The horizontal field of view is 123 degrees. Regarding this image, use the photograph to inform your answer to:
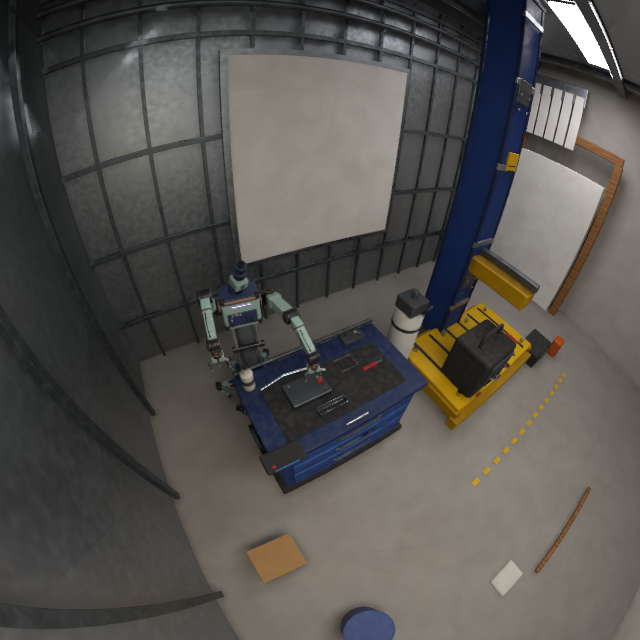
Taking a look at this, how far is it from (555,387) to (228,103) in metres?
4.868

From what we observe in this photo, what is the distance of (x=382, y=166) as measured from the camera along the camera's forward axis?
3084mm

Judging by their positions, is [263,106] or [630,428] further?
[630,428]

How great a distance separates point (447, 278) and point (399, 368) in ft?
4.353

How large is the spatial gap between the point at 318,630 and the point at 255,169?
3.877m

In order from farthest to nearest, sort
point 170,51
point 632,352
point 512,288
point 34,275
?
point 632,352 > point 512,288 > point 170,51 > point 34,275

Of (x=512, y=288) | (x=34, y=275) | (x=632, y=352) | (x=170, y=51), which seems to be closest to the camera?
(x=34, y=275)

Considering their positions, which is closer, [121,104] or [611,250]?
[121,104]

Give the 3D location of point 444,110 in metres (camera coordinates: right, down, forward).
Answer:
(1.677, -2.823, 3.066)

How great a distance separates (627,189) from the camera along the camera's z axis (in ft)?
7.904

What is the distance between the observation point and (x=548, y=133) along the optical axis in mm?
3004

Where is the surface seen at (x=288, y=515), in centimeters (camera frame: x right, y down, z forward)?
(-26.1, 161.9, 208.7)

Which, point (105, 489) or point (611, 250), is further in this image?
point (611, 250)

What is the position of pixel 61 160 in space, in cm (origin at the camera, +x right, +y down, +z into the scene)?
(-206.1, -127.2, 148.3)

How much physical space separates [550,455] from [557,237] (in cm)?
330.3

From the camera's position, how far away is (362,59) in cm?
209.5

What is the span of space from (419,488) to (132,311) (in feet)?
10.909

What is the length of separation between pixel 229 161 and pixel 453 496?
3595 millimetres

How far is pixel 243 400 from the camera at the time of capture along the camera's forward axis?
6.495 ft

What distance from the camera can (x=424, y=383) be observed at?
214.6 centimetres

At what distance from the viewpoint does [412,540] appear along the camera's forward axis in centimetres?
192.0

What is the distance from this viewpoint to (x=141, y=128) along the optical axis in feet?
5.705

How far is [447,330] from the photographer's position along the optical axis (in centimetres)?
333.1
